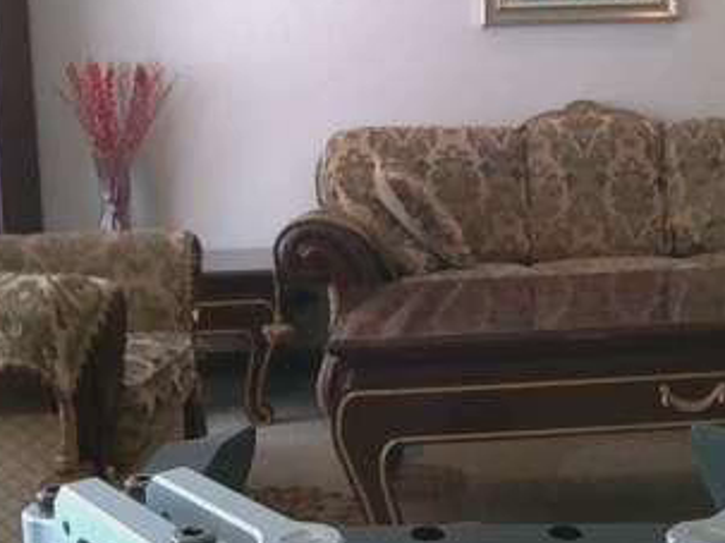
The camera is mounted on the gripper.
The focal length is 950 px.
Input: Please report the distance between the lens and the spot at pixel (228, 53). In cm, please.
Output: 378.1cm
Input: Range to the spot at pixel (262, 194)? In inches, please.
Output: 151.1in
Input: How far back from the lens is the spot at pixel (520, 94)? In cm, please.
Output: 377.0cm
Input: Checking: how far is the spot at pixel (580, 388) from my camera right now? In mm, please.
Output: 1759mm
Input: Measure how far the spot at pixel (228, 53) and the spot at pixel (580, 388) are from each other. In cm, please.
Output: 248.3cm
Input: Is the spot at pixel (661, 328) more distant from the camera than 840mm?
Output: yes
